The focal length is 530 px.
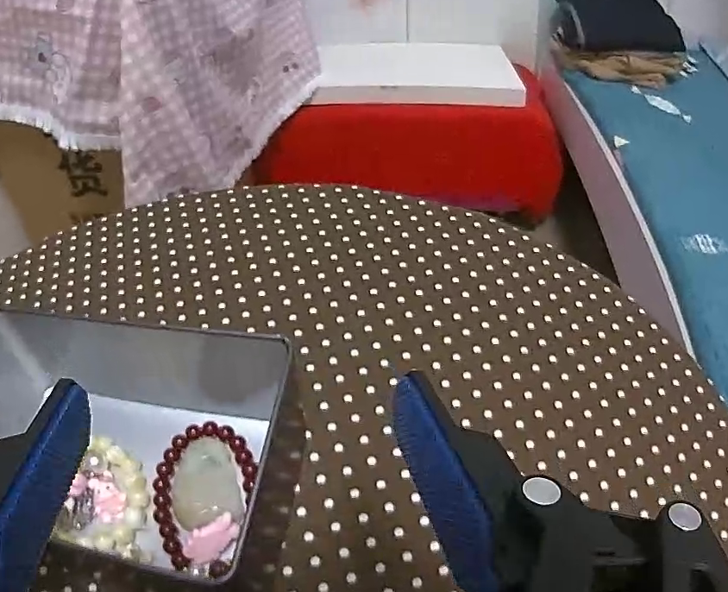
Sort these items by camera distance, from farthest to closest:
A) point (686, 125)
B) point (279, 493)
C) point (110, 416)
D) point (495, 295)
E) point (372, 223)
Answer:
point (686, 125) > point (372, 223) > point (495, 295) > point (110, 416) > point (279, 493)

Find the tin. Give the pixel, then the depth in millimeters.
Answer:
(142, 365), 224 millimeters

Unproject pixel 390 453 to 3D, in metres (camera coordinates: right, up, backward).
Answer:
(0.014, -0.072, -0.241)

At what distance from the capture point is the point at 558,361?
0.274 meters

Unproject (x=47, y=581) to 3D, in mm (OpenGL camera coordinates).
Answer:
(-132, -133, -185)

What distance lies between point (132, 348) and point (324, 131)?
3.546 ft

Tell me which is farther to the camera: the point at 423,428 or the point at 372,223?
the point at 372,223

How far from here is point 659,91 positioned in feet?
3.672

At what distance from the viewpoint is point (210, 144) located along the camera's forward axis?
0.849 meters

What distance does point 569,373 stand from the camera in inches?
10.58

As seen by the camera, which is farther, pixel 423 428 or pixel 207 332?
pixel 207 332

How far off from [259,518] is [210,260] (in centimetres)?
20.7

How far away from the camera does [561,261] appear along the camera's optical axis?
0.324m

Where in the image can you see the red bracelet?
[164, 477]

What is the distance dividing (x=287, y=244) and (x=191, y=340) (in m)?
0.144

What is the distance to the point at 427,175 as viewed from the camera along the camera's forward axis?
1299 millimetres

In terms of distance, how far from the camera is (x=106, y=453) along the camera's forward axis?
0.226 m

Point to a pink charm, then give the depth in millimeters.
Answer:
(207,538), 205 millimeters

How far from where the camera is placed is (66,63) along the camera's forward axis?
687 mm

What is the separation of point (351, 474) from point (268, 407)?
0.049 metres
